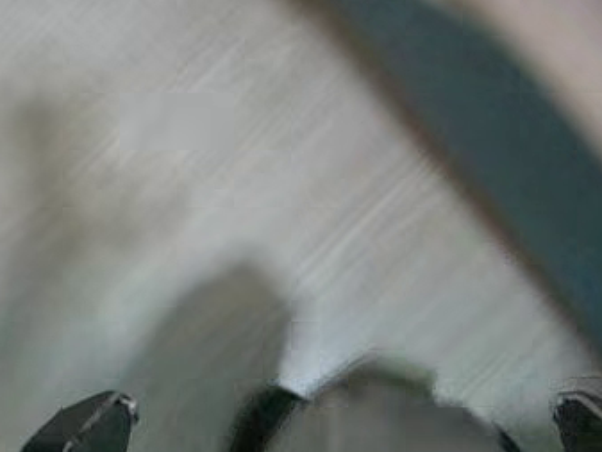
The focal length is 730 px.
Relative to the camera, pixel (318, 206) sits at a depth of 60.6cm.
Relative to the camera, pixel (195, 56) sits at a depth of 60.7cm.
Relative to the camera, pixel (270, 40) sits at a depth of 61.5cm.
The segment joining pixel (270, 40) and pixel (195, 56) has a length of 6.3cm.
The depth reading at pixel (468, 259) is 61.8cm.
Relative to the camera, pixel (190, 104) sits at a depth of 60.2cm.
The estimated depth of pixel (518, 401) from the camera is 61.2cm.
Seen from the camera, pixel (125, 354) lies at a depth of 57.5cm.
